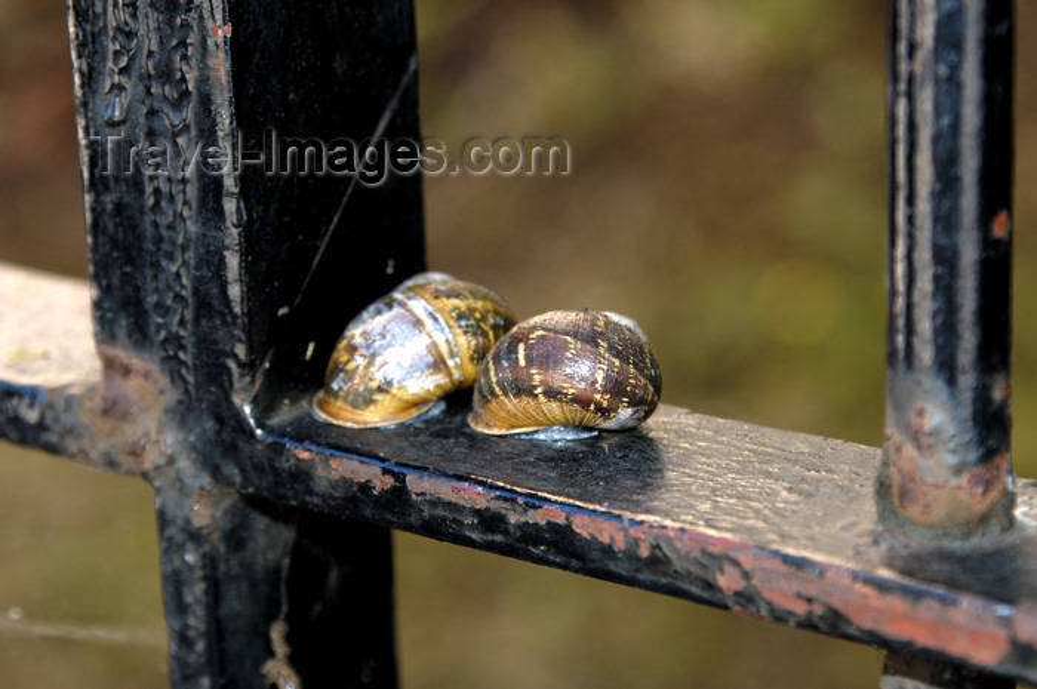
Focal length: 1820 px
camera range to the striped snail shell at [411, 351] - 25.5 cm.
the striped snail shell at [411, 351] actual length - 3.0 cm.
